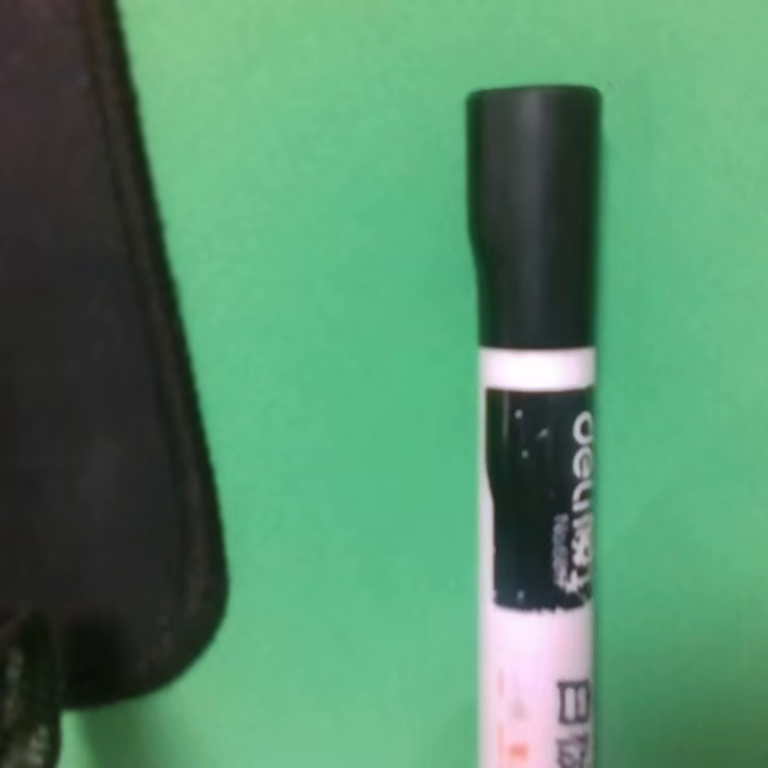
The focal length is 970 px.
To grasp the black cap @ x=533, y=136, the gripper must open about 0.6 inches.
At full length, the black cap @ x=533, y=136 measures close to 1.3 inches.
